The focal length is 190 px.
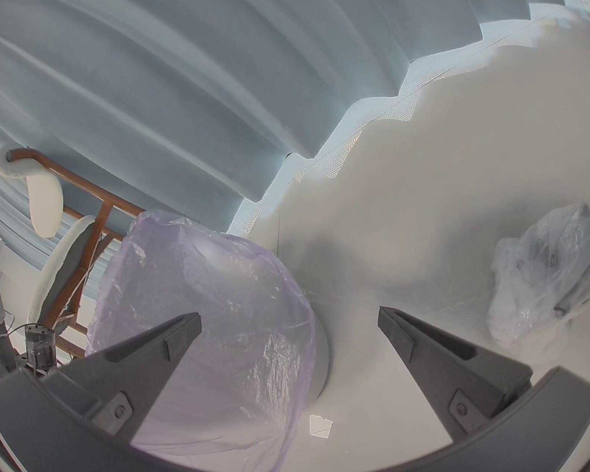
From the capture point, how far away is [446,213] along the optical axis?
0.647ft

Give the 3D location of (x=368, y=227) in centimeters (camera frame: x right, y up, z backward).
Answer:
(10.9, 1.2, -27.6)

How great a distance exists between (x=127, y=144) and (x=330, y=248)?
57.4cm

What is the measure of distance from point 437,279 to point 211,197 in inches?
22.84

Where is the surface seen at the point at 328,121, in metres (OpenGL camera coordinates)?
(0.074, 0.250, -0.380)

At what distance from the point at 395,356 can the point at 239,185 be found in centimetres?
46.1

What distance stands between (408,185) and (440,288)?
0.496ft

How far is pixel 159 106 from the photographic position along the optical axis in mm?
308

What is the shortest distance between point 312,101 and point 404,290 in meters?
0.380

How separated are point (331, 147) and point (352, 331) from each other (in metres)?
0.385

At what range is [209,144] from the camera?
39.4 cm

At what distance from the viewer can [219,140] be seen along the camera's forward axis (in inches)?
15.81

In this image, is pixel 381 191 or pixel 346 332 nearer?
pixel 346 332

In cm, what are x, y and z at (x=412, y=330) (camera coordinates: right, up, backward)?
(4.9, -4.0, -7.0)

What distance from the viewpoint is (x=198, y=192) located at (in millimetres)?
531

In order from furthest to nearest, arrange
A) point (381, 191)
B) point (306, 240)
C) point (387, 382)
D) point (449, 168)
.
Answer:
point (306, 240) → point (381, 191) → point (449, 168) → point (387, 382)

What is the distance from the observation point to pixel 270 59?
10.77 inches

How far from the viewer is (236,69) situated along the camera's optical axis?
25.9 cm

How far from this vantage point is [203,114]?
36.3 cm

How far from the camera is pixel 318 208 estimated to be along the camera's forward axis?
14.75 inches

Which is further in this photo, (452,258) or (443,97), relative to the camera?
(443,97)

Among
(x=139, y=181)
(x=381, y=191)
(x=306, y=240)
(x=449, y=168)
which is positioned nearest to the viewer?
(x=449, y=168)

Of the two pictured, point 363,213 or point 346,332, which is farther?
point 363,213
